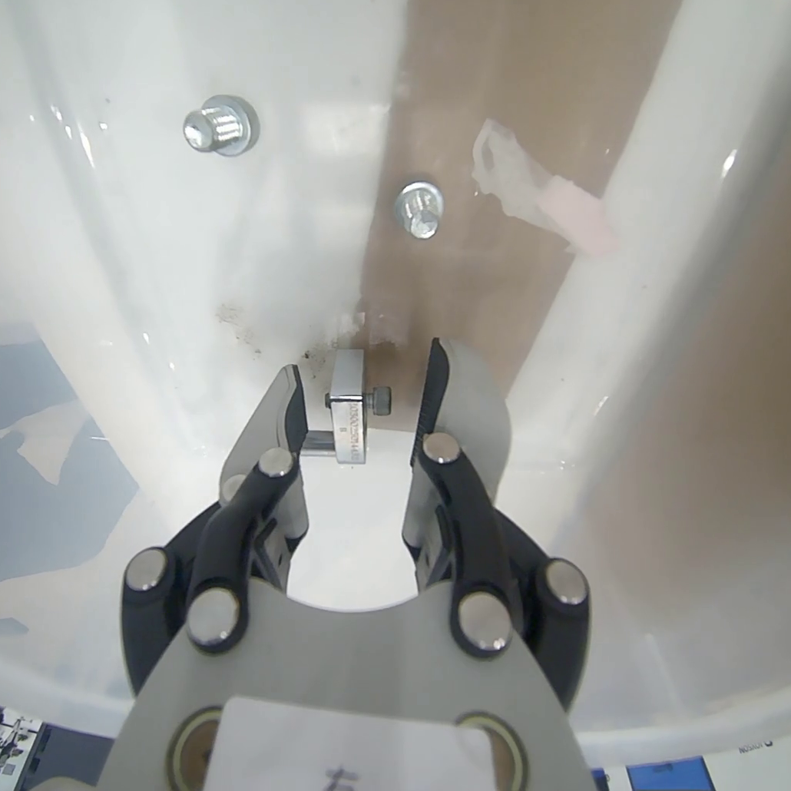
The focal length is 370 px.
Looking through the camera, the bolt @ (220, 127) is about 84 millimeters away.
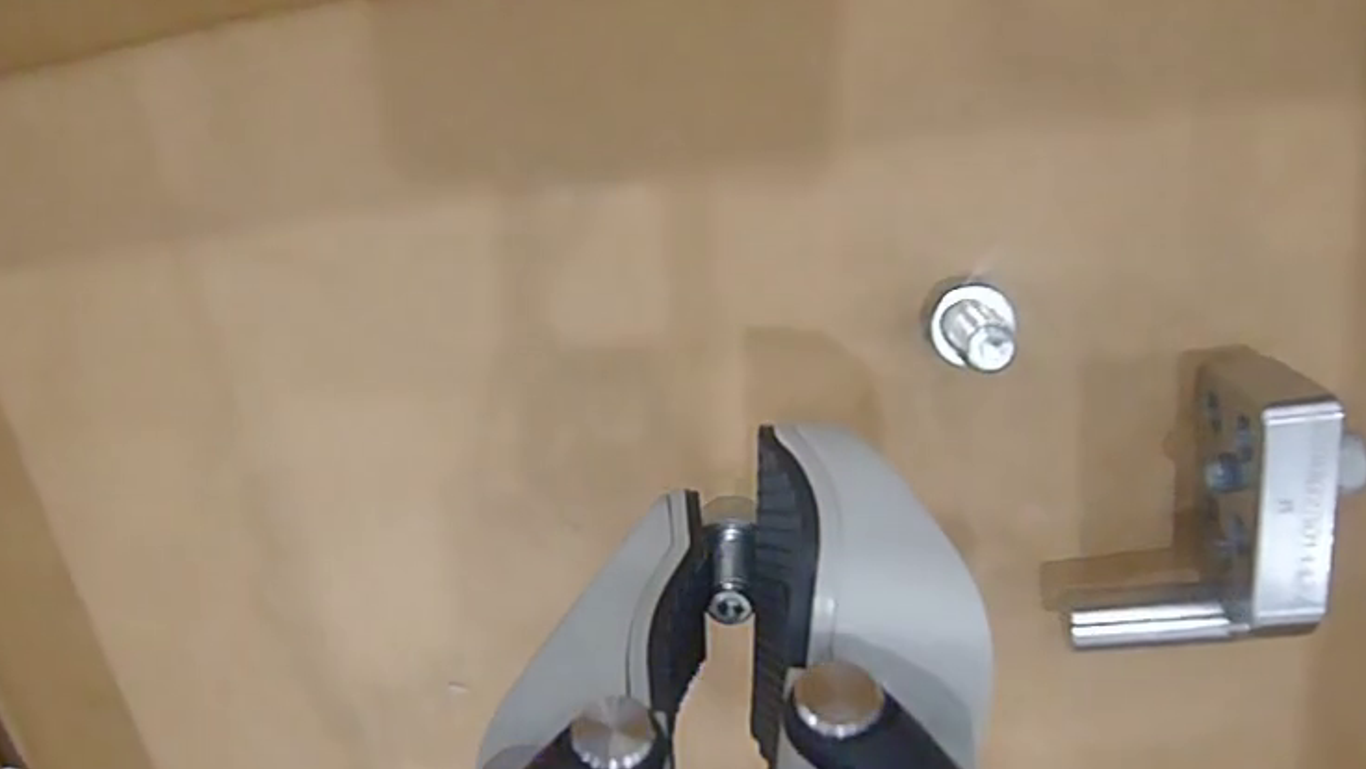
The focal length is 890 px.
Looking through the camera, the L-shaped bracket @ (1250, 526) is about 124 millimeters away.
